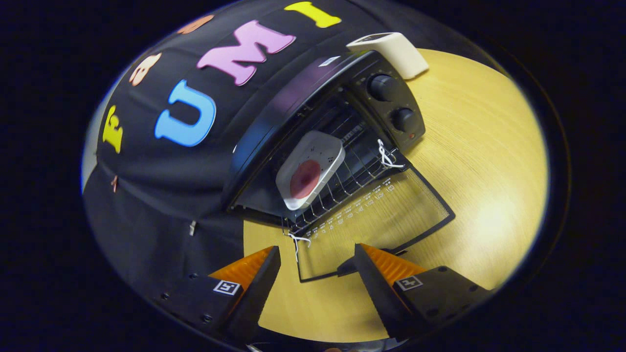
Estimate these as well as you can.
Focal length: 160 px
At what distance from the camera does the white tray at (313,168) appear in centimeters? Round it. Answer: 25 cm
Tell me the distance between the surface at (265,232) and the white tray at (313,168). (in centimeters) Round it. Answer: 33 cm
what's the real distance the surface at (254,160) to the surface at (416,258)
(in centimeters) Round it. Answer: 26 cm
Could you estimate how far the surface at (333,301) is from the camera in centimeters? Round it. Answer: 21 cm
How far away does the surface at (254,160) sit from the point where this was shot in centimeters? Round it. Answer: 17 cm
